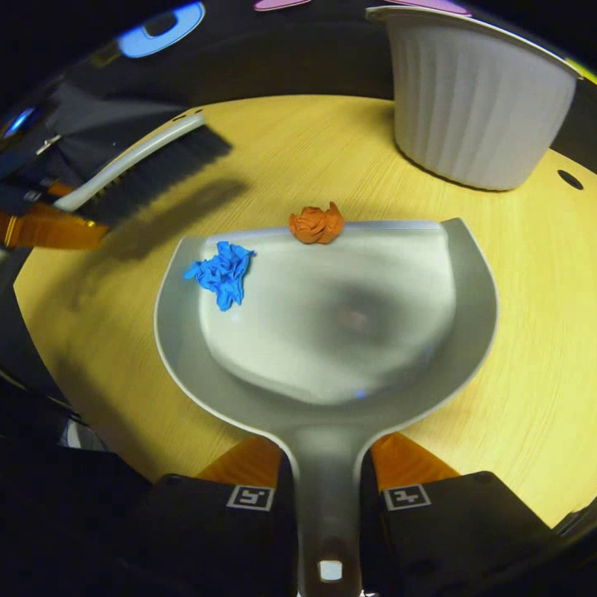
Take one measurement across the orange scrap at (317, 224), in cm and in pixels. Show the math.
Physical size ≈ 3.6 cm
Edge pixels: (290, 230), (344, 219)
Size in the image = √((344 − 290)² + (230 − 219)²) = 55 px
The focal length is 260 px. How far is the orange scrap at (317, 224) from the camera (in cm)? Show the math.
Depth = focal length × physical size / size in the image = 260 × 3.6 / 55 = 17.0 cm
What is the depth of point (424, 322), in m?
0.15
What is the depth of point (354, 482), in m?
0.08
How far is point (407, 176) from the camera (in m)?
0.24
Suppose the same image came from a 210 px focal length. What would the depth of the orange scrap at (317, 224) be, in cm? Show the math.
Depth = focal length × physical size / size in the image = 210 × 3.6 / 55 = 13.7 cm
